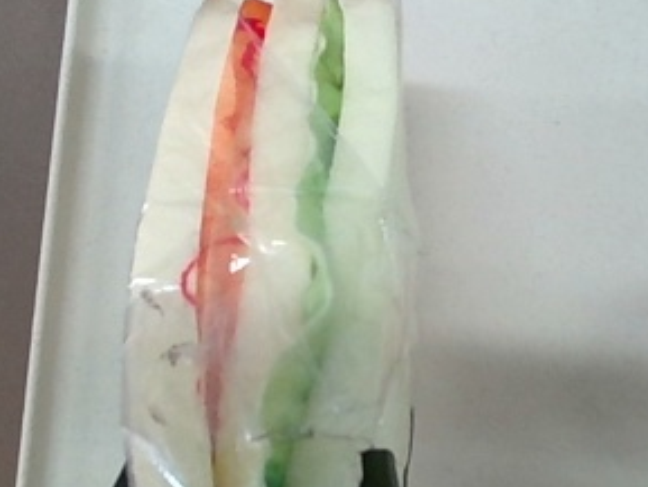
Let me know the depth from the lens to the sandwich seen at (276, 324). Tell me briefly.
Around 0.129 m.
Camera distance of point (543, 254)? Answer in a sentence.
It's about 0.274 m away.
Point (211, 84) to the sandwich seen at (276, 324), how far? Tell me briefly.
roughly 0.046 m
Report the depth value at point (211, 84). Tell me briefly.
0.148 m.
